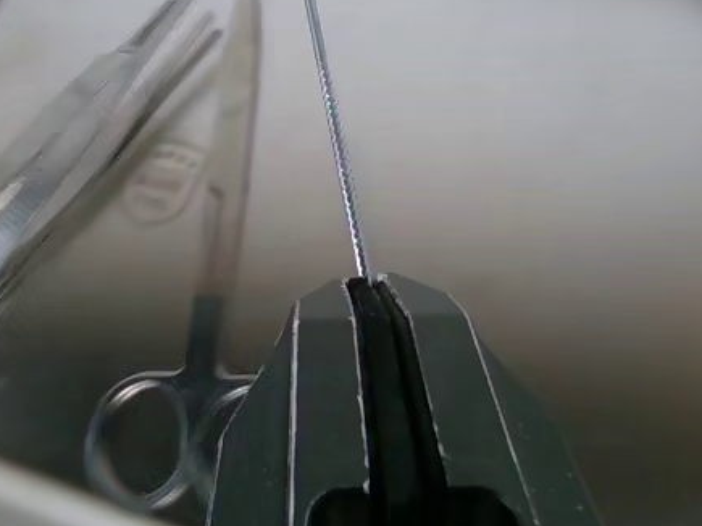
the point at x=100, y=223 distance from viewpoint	14.1 cm.
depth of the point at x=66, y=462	11.7 cm.
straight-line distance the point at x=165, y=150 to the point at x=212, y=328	4.8 cm.
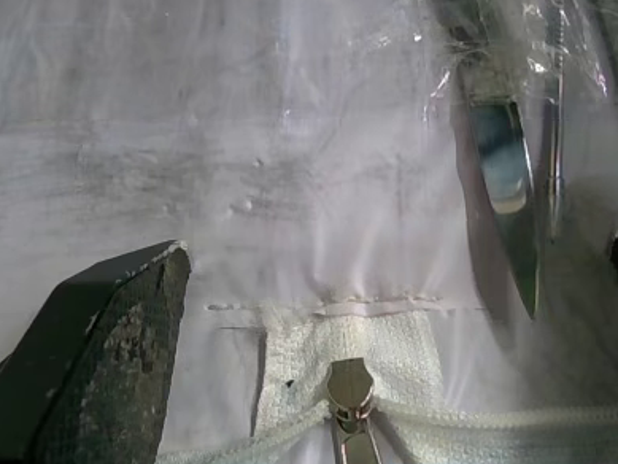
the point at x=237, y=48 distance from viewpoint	13.2 cm.
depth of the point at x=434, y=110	11.8 cm.
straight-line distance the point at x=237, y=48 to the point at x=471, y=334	7.7 cm.
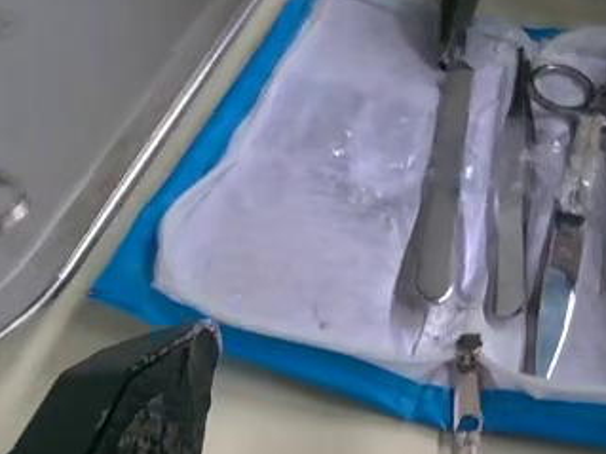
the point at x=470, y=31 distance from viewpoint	27.0 cm.
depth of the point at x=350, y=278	19.9 cm.
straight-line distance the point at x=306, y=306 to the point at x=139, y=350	11.1 cm.
